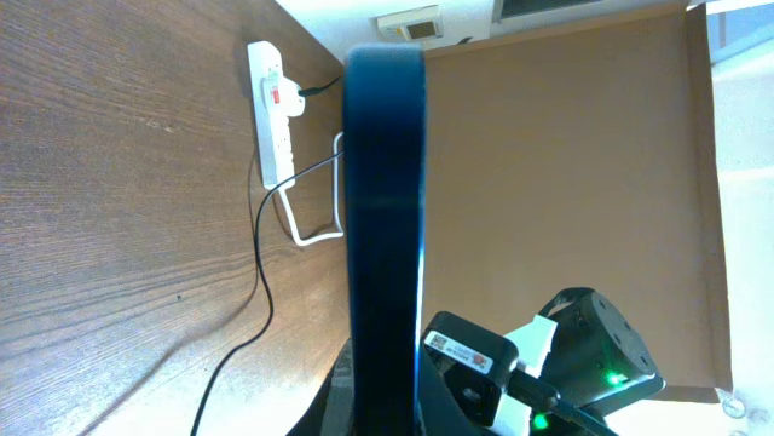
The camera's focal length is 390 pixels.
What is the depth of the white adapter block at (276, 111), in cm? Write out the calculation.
Actual size ≈ 19.3 cm
Endpoints: (269, 43), (284, 179)
Size in pixels = sqrt((284 - 269)^2 + (179 - 43)^2) = 137 px
Distance from the camera = focal length * actual size / size in pixels = 390 * 19.3 / 137 = 54.9 cm
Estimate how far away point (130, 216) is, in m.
0.335
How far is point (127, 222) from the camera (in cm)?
33.2
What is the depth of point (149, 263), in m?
0.351
